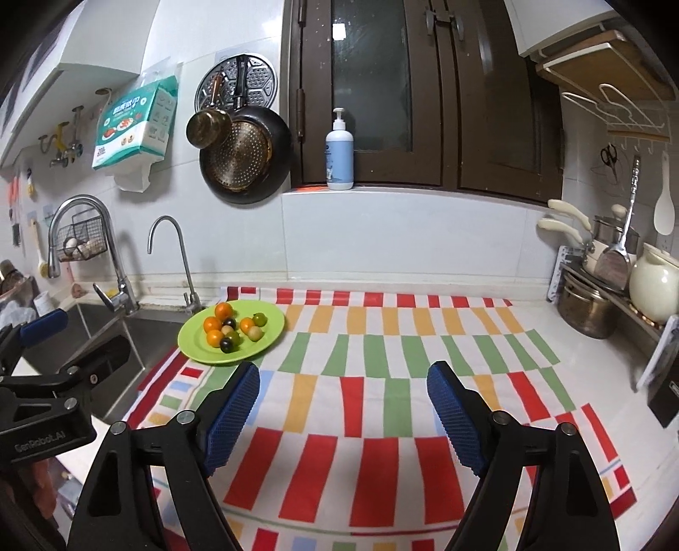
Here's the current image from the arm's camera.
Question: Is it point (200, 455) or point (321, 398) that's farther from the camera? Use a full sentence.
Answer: Between point (321, 398) and point (200, 455), the one that lies farther from the camera is point (321, 398).

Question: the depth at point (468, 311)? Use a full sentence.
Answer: The z-distance from the camera to point (468, 311) is 549 mm.

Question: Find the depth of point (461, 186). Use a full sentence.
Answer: The camera is separated from point (461, 186) by 560 mm.

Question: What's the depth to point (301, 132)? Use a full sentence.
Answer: From the lens, point (301, 132) is about 521 mm away.

